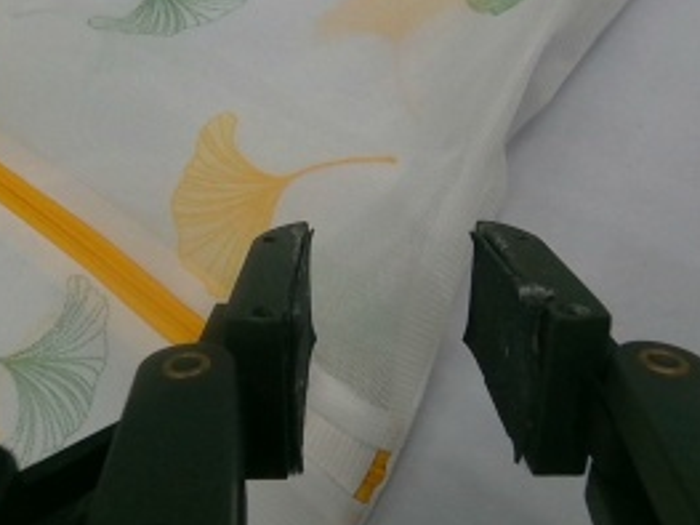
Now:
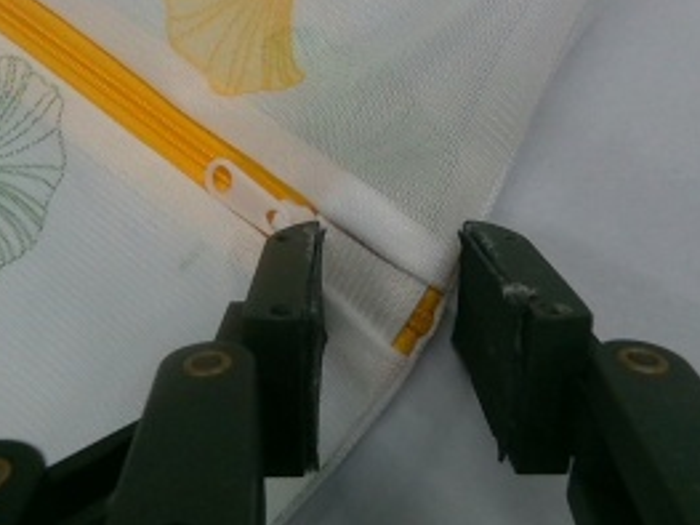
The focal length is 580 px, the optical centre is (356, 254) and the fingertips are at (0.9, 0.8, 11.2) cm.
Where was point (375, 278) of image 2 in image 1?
[338, 447]
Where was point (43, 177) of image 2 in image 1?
[94, 366]
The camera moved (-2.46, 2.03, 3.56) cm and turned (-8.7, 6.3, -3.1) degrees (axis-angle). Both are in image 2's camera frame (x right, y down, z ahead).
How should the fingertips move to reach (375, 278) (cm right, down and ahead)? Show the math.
Same point in image 1: (338, 447)
Lens distortion: small
Corrected for the turn = (338, 447) rotated by (8.7, -6.3, 3.1) degrees = (268, 352)
Shift in x = 268 - 375 = -107 px
Pixels from centre = 268 - 356 = -88 px
Depth = (focal length * move right - pixels from centre * move ahead) / shift = (580 * (-2.46) - (-88) * 3.56) / (-107) = (-1426.8 - (-313.28)) / (-107) = -1113.52 / (-107) = 10.4 cm
Right of the camera = (x - centre x) * depth / focal length = (375 - 356) * 10.4 / 580 = 0.3 cm
Down from the camera = (y - centre y) * depth / focal length = (278 - 254) * 10.4 / 580 = 0.4 cm
From the fingertips = (right, down, depth) - fingertips = (0.3, 0.4, 10.4) - (0.9, 0.8, 11.2) = (-0.6, -0.4, -0.8) cm
Is that point where the fingertips would close? yes
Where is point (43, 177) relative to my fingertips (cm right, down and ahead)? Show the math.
Same point in image 1: (94, 366)
Lens distortion: small
Corrected for the turn = (94, 366) rotated by (8.7, -6.3, 3.1) degrees = (14, 264)
Shift in y = 264 - 177 = 87 px
Pixels from centre = 264 - 254 = 10 px
Depth = (focal length * move down - pixels from centre * move ahead) / shift = (580 * 2.03 - 10 * 3.56) / 87 = (1177.4 - 35.6) / 87 = 1141.8 / 87 = 13.1 cm
Right of the camera = (x - centre x) * depth / focal length = (43 - 356) * 13.1 / 580 = -7.1 cm
Down from the camera = (y - centre y) * depth / focal length = (177 - 254) * 13.1 / 580 = -1.7 cm
From the fingertips = (right, down, depth) - fingertips = (-7.1, -1.7, 13.1) - (0.9, 0.8, 11.2) = (-8.0, -2.5, 1.9) cm
Is that point where the fingertips would close? no
